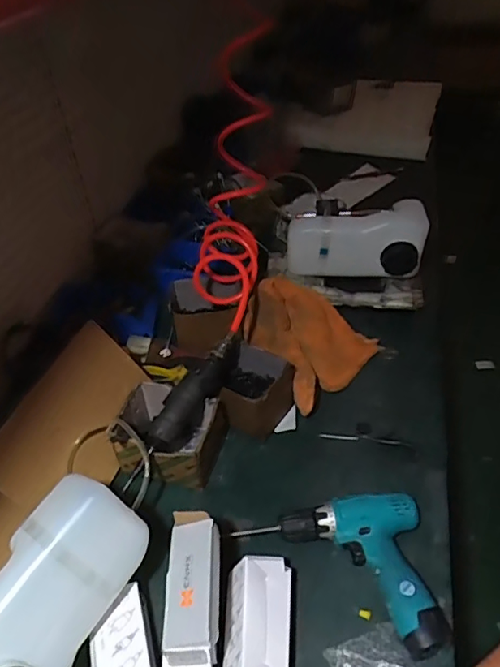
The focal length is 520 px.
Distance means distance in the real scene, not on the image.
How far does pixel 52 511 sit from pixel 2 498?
0.120 meters

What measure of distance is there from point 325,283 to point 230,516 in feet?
1.615

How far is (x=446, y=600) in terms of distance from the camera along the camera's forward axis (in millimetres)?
641

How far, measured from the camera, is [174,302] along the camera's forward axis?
101.5 centimetres

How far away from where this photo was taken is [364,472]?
0.784 meters

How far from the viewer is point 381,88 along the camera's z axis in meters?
1.650

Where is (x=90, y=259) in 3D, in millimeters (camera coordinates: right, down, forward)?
(-331, -154, 1076)

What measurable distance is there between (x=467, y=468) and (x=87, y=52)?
4.953 ft

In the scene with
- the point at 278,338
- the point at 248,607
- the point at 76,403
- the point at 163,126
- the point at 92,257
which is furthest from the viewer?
the point at 163,126

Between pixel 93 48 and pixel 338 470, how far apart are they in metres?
1.002

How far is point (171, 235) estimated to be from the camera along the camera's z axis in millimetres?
1218

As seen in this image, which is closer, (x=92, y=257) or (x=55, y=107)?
(x=55, y=107)

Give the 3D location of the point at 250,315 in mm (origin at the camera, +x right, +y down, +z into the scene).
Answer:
(1, -34, 963)

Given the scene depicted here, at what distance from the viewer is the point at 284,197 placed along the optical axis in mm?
1208

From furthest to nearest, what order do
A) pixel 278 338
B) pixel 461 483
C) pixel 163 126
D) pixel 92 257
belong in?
pixel 461 483
pixel 163 126
pixel 92 257
pixel 278 338

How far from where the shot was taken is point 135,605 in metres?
0.602

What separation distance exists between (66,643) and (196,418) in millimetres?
347

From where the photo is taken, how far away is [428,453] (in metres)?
0.790

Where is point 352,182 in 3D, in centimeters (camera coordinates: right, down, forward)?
(28.3, -41.7, 142.8)

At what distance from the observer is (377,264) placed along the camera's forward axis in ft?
3.180

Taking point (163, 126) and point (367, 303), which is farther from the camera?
point (163, 126)

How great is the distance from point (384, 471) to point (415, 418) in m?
0.126

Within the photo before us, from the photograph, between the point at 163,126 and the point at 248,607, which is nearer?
the point at 248,607
